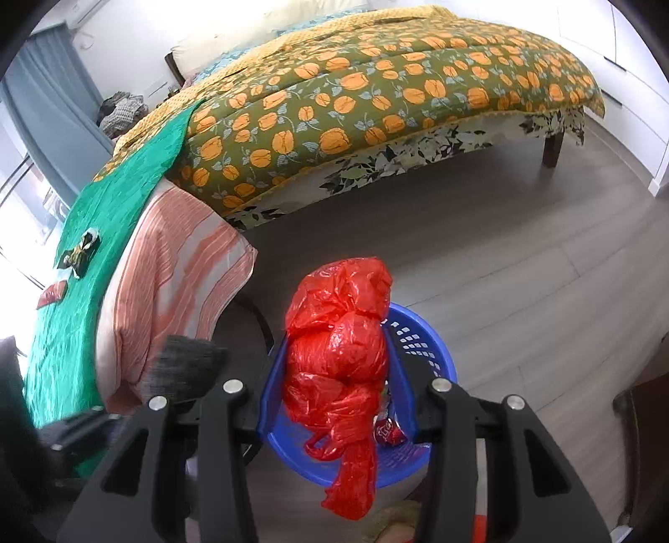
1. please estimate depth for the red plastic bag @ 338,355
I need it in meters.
Approx. 0.094 meters
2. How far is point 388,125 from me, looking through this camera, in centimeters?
Approx. 37.6 centimeters
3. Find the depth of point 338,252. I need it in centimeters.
Approx. 71.5 centimeters
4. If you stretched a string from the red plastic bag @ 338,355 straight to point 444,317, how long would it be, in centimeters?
Approx. 51.0 centimeters
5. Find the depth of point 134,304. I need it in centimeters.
Approx. 19.9 centimeters
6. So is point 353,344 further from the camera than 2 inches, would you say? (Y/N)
Y
